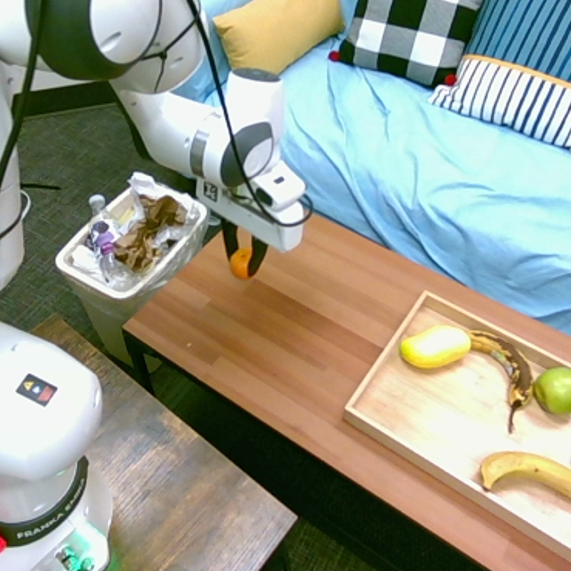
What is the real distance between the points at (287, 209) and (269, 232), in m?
0.056
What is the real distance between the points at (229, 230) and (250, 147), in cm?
26.7
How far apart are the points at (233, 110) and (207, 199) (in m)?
0.241
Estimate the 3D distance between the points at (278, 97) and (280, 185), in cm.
13.1
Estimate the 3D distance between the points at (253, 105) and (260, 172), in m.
0.087
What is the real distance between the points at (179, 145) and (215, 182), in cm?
6.6
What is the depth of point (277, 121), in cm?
86.4
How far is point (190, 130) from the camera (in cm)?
80.5
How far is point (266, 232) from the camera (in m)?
0.960
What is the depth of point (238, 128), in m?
0.796
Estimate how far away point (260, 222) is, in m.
0.961
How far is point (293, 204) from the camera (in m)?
0.929
